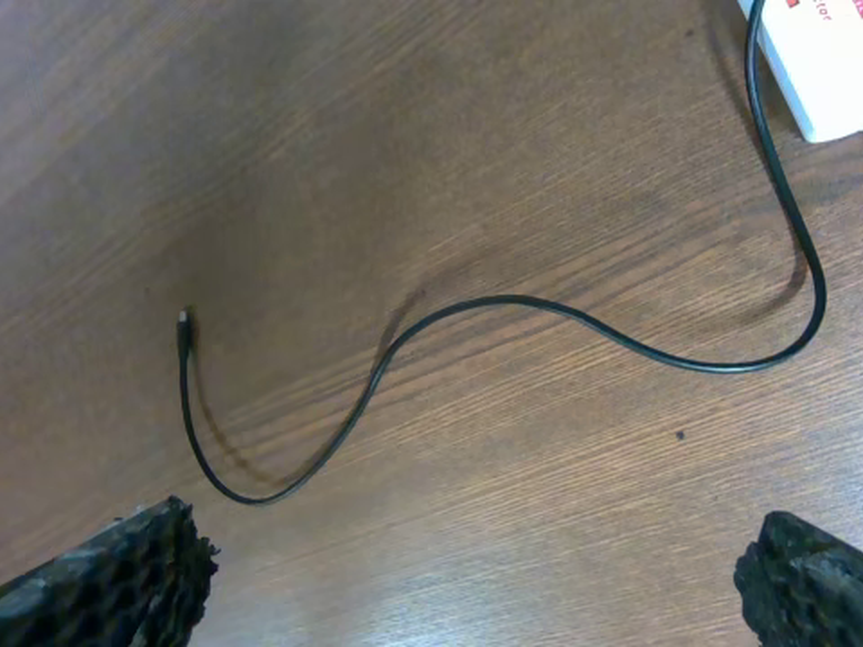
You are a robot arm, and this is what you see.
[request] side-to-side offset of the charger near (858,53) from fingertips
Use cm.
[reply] 15.7 centimetres to the right
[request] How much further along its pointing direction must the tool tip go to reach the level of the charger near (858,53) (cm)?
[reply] 19.5 centimetres
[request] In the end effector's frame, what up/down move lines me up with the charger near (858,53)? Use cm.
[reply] 7.3 centimetres up
